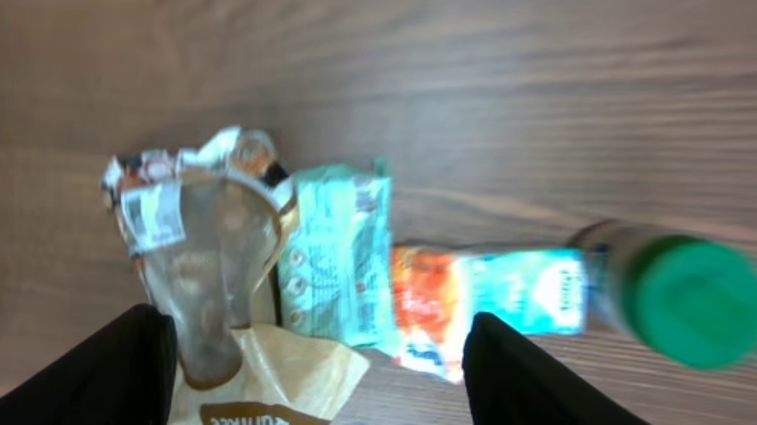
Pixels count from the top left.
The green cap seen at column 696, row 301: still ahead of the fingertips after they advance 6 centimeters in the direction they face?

Yes.

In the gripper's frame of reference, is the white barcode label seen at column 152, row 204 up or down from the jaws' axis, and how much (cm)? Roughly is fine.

Shift 9 centimeters down.

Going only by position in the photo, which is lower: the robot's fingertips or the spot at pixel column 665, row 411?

The spot at pixel column 665, row 411 is lower in the photo.

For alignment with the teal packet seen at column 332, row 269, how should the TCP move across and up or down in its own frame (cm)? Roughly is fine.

The gripper should go 1 centimeter right and 13 centimeters down.

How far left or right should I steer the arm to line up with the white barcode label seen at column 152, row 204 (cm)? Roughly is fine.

10 centimeters left.

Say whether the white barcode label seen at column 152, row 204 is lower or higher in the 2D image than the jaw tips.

The white barcode label seen at column 152, row 204 is higher in the 2D image.

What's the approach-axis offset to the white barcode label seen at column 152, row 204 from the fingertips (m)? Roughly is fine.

Approximately 0.19 meters.

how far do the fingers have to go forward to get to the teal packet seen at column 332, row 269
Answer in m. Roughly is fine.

Approximately 0.18 meters.

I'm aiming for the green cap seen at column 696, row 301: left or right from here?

Right.

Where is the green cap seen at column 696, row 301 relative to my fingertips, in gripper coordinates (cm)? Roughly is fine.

In the end effector's frame, the offset from the fingertips to the green cap seen at column 696, row 301 is 19 centimeters right, 10 centimeters down and 12 centimeters forward.

